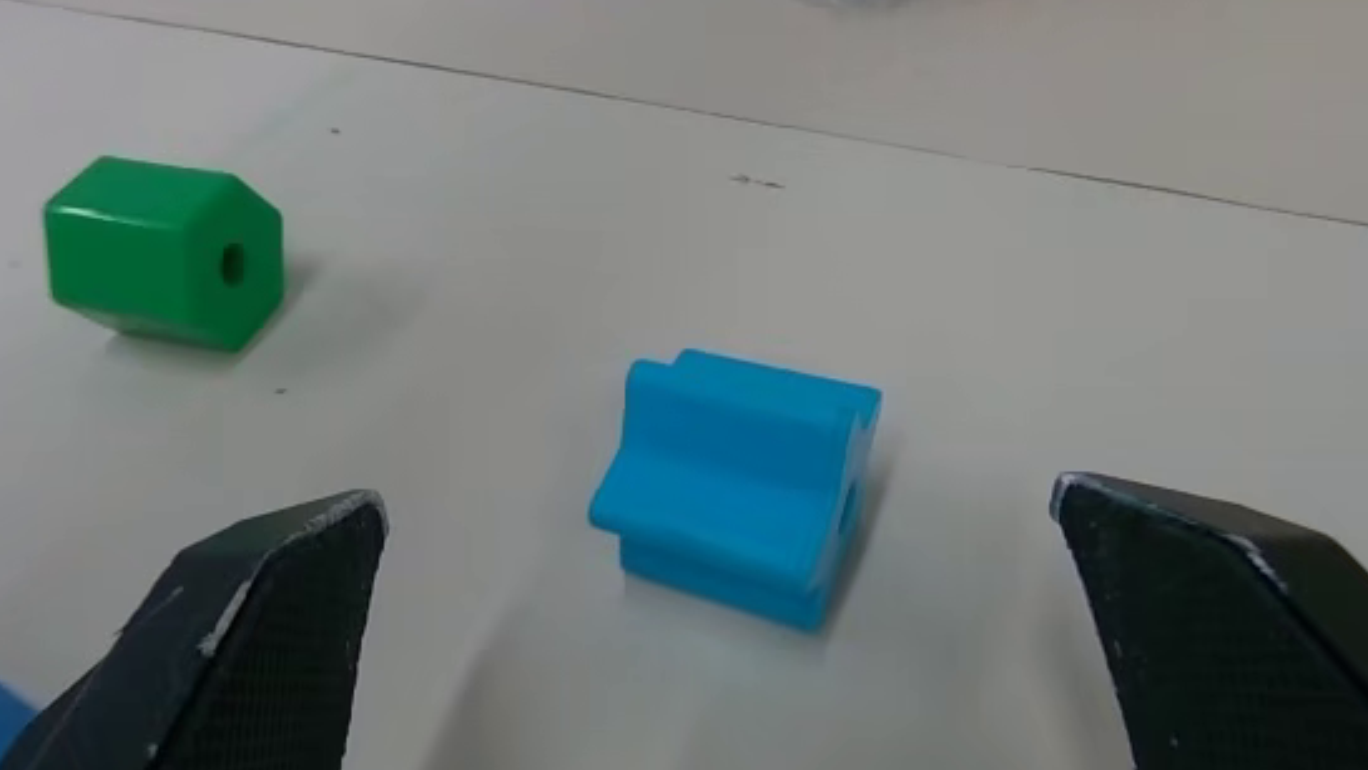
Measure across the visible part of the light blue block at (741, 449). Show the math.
Actual size ≈ 3.2 cm
Opposite edges: (700, 593), (766, 366)
Size in pixels = sqrt((766 - 700)^2 + (593 - 366)^2) = 236 px
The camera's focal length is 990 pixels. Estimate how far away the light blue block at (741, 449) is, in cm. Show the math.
Distance from the camera = focal length * actual size / size in pixels = 990 * 3.2 / 236 = 13.4 cm
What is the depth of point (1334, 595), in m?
0.068
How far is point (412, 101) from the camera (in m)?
0.244
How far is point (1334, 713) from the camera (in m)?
0.063
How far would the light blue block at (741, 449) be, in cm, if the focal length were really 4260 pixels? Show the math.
Distance from the camera = focal length * actual size / size in pixels = 4260 * 3.2 / 236 = 57.8 cm
